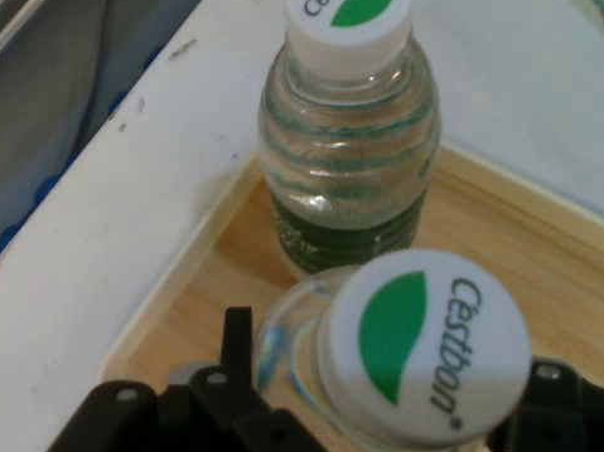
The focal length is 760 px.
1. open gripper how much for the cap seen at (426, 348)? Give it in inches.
approx. 1.4 in
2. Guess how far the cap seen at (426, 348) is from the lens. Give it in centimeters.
approx. 13.5 cm
